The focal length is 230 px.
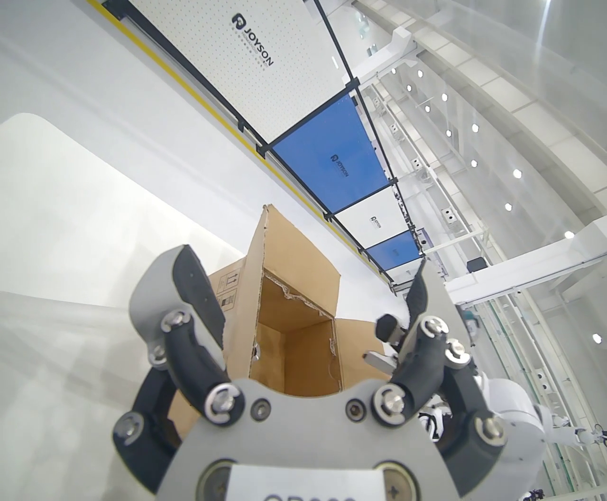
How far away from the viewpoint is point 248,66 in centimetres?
177.1

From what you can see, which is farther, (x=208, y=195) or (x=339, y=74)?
(x=339, y=74)

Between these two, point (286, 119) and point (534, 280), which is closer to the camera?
point (286, 119)

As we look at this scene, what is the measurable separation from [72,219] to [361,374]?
0.592 metres

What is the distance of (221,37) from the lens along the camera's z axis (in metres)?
1.589

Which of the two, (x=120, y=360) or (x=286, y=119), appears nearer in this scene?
(x=120, y=360)

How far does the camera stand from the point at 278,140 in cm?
233.9

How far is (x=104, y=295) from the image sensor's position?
0.314 meters

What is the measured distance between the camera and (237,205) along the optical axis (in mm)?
1677

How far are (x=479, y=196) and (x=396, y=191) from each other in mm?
6039

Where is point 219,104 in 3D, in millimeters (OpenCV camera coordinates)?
(-842, -1365, 2055)

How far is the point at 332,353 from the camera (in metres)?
0.511

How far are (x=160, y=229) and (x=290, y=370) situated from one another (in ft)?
1.428

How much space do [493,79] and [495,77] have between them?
0.118 m

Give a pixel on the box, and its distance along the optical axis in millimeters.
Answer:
(288, 246), 465 millimeters

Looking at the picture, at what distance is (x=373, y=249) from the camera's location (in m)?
4.427

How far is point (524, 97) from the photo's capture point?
597.5 centimetres

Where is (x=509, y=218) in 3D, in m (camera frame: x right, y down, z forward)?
(6.288, -1.004, 6.851)
